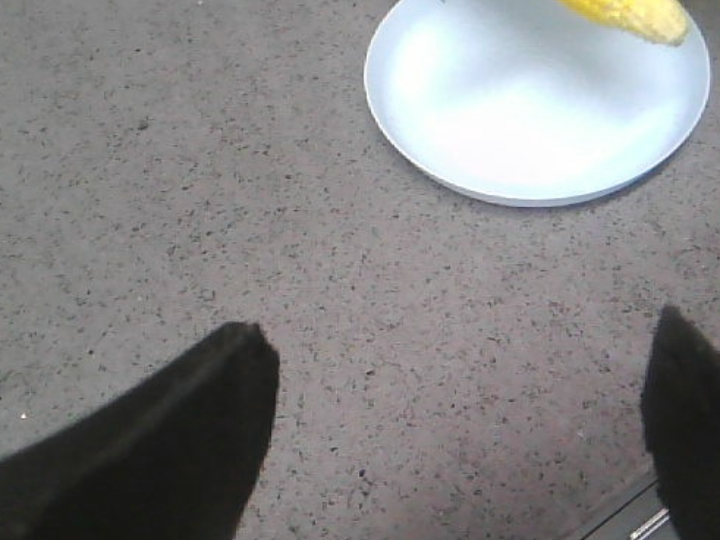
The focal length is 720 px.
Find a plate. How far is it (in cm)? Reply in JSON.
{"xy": [525, 104], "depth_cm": 38.9}
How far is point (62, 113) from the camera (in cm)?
41.3
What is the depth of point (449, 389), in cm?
30.7
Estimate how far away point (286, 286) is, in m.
0.340
